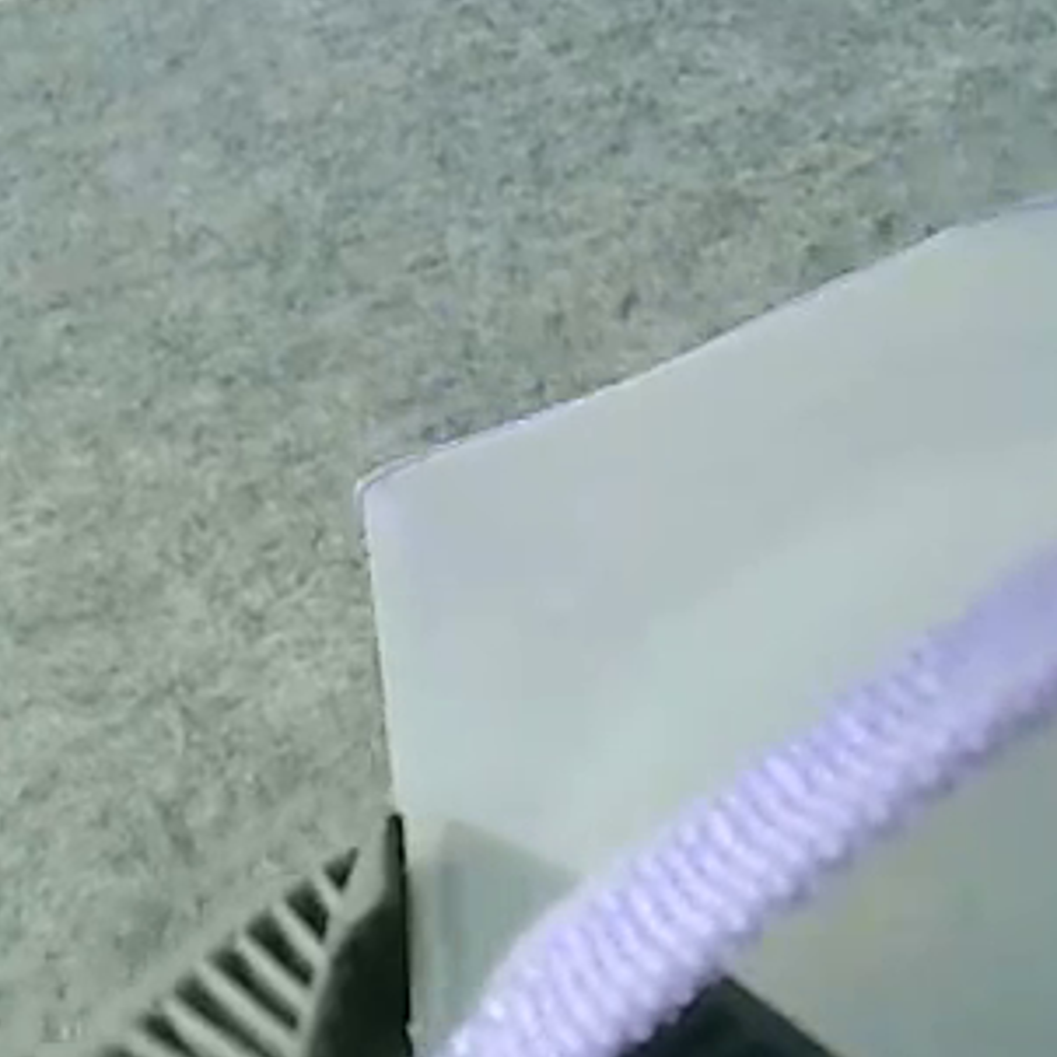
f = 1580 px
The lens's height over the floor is 244 millimetres.
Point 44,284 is 0 millimetres above the floor.
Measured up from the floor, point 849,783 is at 169 millimetres.
